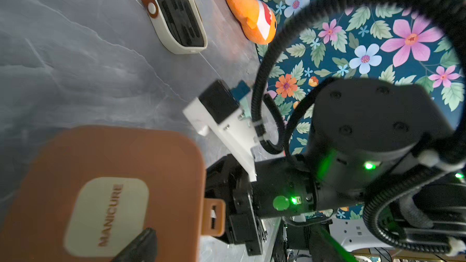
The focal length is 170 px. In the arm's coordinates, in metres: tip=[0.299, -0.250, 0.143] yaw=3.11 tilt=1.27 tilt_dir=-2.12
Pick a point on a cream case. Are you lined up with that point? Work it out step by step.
Cream case: pixel (174, 12)
Where the gripper would land if it went straight down: (114, 238)
Offset right in the image ≈ -0.018 m, ignoring height (the point only appears right of the landing spot because of the viewpoint)
Offset up in the image ≈ 0.288 m
Image right, in the arm's axes = (cos(yaw), sin(yaw)) = (cos(3.11), sin(3.11)) = (-1.000, 0.032)
Image up, in the arm's axes = (-sin(yaw), cos(yaw)) = (-0.032, -1.000)
Move = offset right × image right + offset up × image up = -0.018 × (-1.000, 0.032) + 0.288 × (-0.032, -1.000) = (0.009, -0.289) m
Goal = tip + move = (0.299, -0.250) + (0.009, -0.289) = (0.308, -0.539) m
Distance to move = √(0.009² + (-0.289)²) = 0.289 m
Lined up (within 0.02 m)? 0.289 ≥ 0.02, so no
